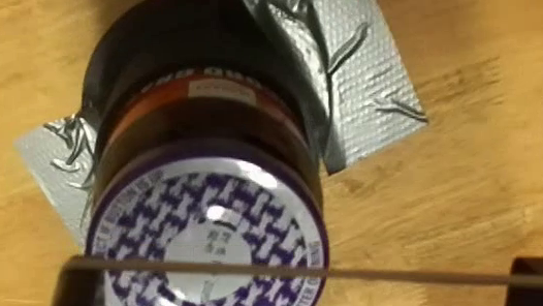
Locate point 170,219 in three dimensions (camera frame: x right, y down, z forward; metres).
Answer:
(-0.026, 0.017, 0.194)

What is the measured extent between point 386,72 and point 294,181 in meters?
0.139

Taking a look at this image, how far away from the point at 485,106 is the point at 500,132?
0.014 meters

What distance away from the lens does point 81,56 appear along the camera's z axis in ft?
1.024

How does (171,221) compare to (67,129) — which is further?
(67,129)

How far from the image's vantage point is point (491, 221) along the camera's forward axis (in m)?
0.359

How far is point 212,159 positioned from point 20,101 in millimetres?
161

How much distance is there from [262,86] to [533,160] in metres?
0.158

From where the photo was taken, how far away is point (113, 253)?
197 millimetres

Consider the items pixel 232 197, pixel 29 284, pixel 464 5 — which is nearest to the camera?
pixel 232 197

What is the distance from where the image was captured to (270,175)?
19.3 cm

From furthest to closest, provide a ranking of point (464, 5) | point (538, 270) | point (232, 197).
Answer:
point (464, 5) → point (232, 197) → point (538, 270)

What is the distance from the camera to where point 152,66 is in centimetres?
25.6

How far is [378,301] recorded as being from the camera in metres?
0.372

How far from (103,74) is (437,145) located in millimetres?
147

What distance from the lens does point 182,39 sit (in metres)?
0.270

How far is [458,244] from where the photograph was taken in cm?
36.2

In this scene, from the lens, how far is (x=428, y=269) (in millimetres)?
366

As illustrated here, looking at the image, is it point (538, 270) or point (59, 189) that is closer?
point (538, 270)

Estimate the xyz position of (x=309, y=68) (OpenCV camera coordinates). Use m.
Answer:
(0.015, -0.034, 0.316)

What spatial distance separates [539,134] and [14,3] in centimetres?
22.8

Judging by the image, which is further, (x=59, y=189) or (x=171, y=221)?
(x=59, y=189)

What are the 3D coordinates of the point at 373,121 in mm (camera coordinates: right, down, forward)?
(42, -13, 331)
